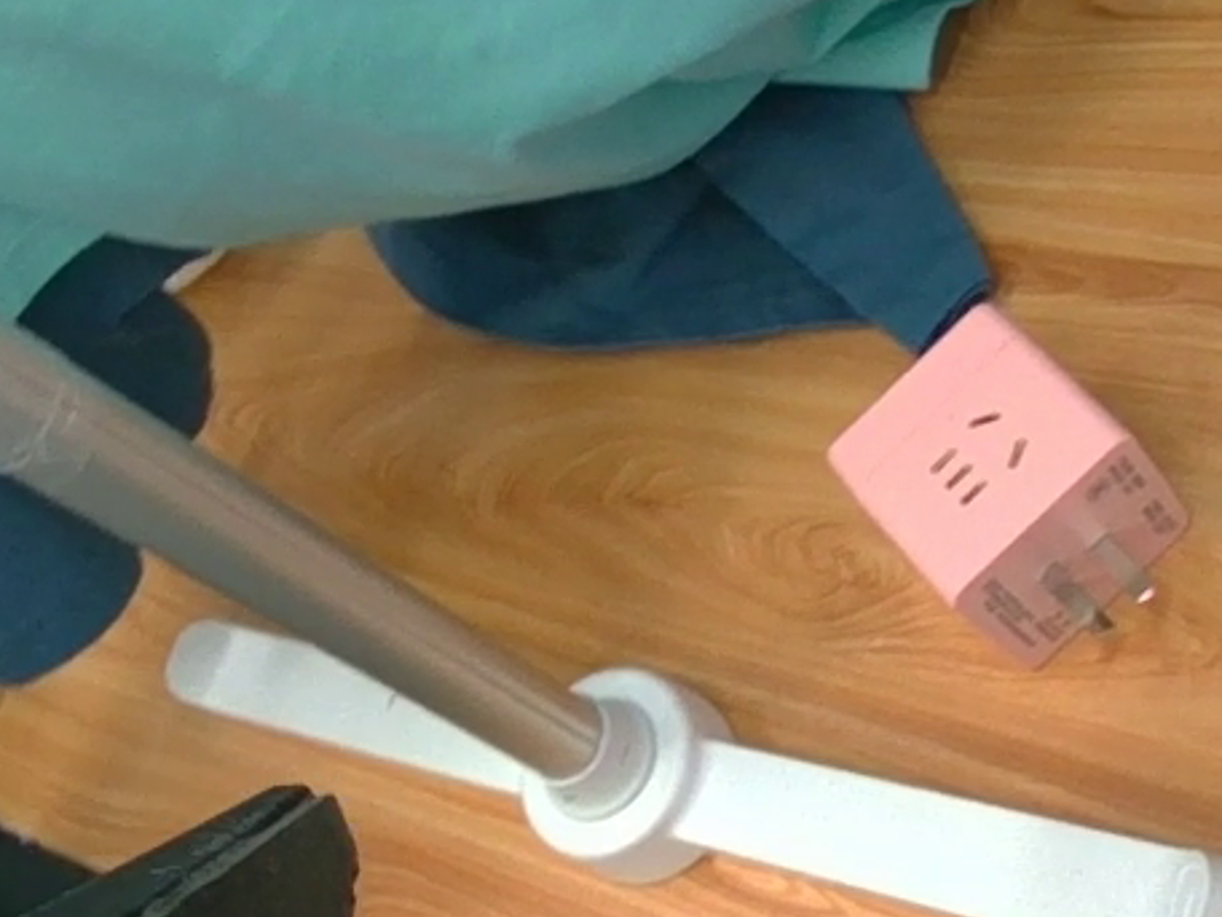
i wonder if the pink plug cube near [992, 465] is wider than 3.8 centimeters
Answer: Yes
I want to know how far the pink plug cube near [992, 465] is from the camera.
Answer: About 42.2 centimeters
